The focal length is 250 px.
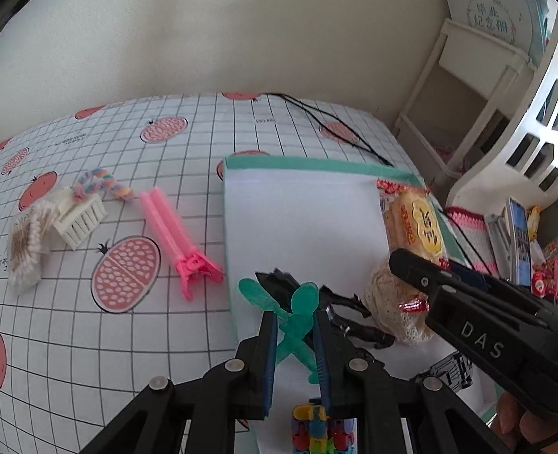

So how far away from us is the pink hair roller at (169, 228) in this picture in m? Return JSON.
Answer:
{"value_m": 0.178}
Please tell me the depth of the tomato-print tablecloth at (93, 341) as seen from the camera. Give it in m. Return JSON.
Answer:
{"value_m": 0.132}
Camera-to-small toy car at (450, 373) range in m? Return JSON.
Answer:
{"value_m": 0.133}
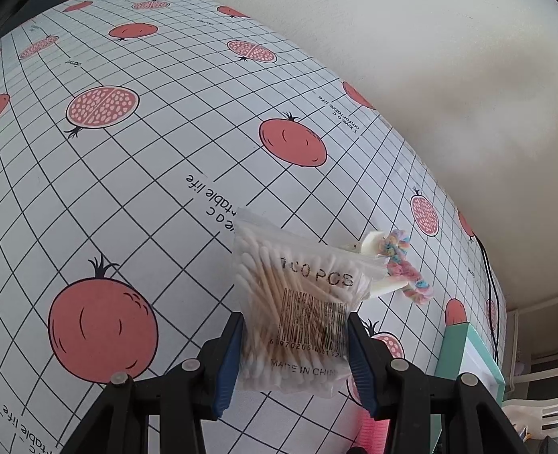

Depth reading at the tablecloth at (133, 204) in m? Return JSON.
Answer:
{"value_m": 0.139}
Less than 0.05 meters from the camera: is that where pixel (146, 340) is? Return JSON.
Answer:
{"value": false}
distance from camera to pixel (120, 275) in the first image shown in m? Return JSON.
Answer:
{"value_m": 0.169}
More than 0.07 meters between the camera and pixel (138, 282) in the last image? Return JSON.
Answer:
{"value": true}
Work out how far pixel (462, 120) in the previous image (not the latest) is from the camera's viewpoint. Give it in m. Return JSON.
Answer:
{"value_m": 0.455}
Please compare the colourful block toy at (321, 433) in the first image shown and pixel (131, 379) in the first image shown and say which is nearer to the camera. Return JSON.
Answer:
{"value": "colourful block toy at (321, 433) in the first image shown"}
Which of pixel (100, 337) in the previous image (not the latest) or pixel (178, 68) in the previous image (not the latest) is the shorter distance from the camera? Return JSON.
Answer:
{"value": "pixel (100, 337) in the previous image (not the latest)"}
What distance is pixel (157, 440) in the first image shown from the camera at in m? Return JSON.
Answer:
{"value_m": 0.041}
